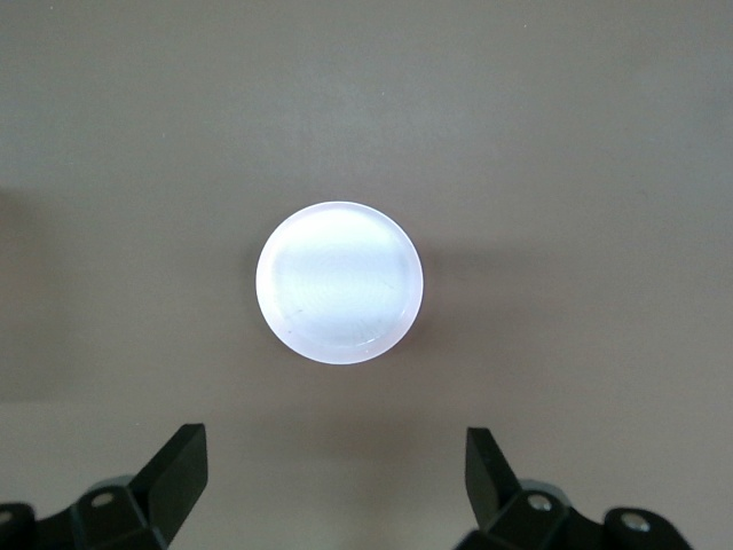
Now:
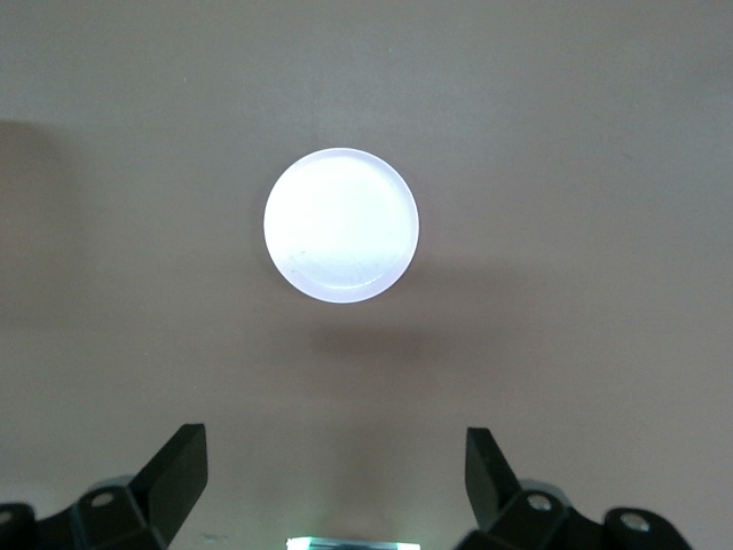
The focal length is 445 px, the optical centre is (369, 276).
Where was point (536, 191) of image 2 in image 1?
[547, 235]
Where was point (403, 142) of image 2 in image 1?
[402, 190]
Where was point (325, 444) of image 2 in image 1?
[334, 508]
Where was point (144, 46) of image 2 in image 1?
[120, 102]
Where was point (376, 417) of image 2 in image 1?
[386, 479]
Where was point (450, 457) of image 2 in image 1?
[468, 517]
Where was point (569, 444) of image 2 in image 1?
[595, 497]
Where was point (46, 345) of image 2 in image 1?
[31, 419]
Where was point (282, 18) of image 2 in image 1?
[265, 66]
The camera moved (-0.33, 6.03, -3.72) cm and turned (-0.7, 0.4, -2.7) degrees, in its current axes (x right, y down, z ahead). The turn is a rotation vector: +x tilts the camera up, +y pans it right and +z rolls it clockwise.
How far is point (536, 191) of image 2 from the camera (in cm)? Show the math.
In image 1: (547, 235)
Lens distortion: small
With the camera's turn undone = (547, 235) rotated by (0.7, -0.4, 2.7) degrees = (545, 238)
Shift in y = 238 - 191 = 47 px
Pixels from centre = 238 - 276 = -38 px
Depth = (focal length * move down - pixels from centre * move ahead) / shift = (445 * 6.03 - (-38) * (-3.72)) / 47 = (2683.35 - 141.36) / 47 = 2541.99 / 47 = 54.1 cm
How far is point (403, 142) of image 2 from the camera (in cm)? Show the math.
In image 1: (402, 190)
Lens distortion: small
With the camera's turn undone = (402, 190) rotated by (0.7, -0.4, 2.7) degrees = (403, 186)
Shift in y = 186 - 142 = 44 px
Pixels from centre = 186 - 276 = -90 px
Depth = (focal length * move down - pixels from centre * move ahead) / shift = (445 * 6.03 - (-90) * (-3.72)) / 44 = (2683.35 - 334.8) / 44 = 2348.55 / 44 = 53.4 cm
